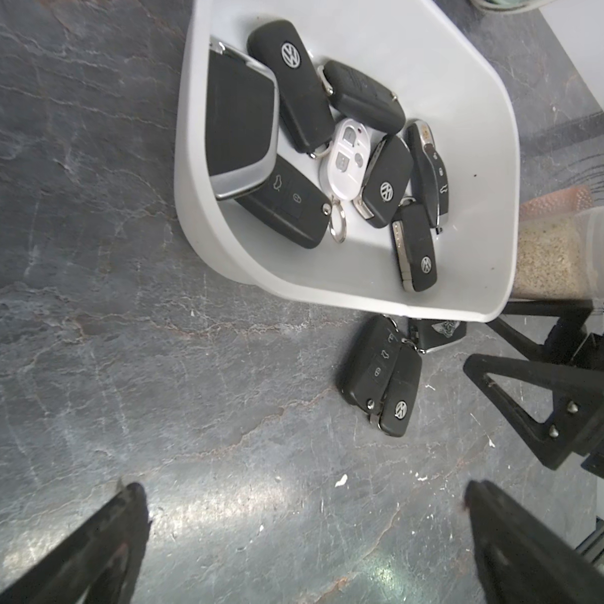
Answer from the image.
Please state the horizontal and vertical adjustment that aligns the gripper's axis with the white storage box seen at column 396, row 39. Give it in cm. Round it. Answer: In the gripper's own frame, pointing the fingers straight at the white storage box seen at column 396, row 39 calls for a shift of 6 centimetres right and 13 centimetres up.
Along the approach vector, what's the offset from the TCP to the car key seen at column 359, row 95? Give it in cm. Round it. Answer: Depth-wise, along the approach, the car key seen at column 359, row 95 lies in front of the fingers by 18 centimetres.
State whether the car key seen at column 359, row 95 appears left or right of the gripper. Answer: With the gripper as reference, the car key seen at column 359, row 95 sits to the right.
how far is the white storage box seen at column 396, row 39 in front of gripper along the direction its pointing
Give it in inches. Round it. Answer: The gripper's remaining advance to be level with the white storage box seen at column 396, row 39 is 8 inches.
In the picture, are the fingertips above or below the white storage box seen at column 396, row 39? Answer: In the picture, the fingertips are below the white storage box seen at column 396, row 39.
